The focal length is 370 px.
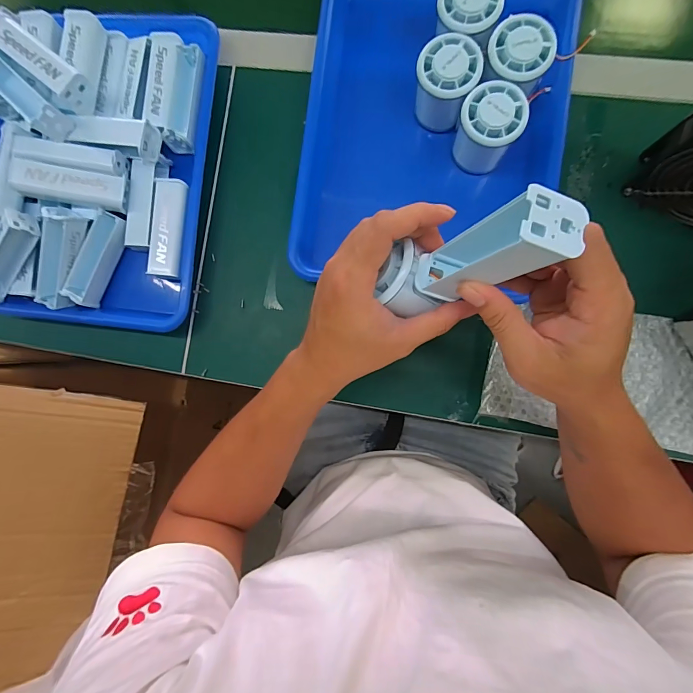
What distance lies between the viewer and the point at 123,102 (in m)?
0.384

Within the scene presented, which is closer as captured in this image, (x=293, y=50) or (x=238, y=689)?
(x=238, y=689)

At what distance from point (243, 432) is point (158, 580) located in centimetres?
11.5

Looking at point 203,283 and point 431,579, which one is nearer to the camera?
point 431,579

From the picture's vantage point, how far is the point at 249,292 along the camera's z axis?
39.8cm

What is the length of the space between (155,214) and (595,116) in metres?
0.461

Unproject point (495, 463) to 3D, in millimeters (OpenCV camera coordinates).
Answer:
(205, 161, 503)

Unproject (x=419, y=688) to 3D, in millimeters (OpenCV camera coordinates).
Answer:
(37, 174, 186)

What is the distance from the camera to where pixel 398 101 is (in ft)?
1.300

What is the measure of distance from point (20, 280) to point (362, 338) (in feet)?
1.298

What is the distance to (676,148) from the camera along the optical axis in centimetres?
31.5

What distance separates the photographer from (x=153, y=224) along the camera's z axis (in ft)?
1.247

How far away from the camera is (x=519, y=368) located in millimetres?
217

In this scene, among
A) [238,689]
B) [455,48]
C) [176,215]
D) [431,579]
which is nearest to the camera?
[238,689]

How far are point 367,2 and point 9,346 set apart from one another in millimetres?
547

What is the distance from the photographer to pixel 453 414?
1.232 ft

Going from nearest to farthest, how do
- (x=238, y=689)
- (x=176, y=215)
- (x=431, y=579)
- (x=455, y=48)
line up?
(x=238, y=689), (x=431, y=579), (x=455, y=48), (x=176, y=215)

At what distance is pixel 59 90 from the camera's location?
34.3 centimetres

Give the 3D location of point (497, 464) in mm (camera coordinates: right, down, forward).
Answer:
(209, 163, 504)

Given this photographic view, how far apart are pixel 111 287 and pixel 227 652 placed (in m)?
0.372

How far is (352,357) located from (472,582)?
0.608 ft

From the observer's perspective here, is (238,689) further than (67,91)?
No

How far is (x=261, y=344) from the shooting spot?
394mm
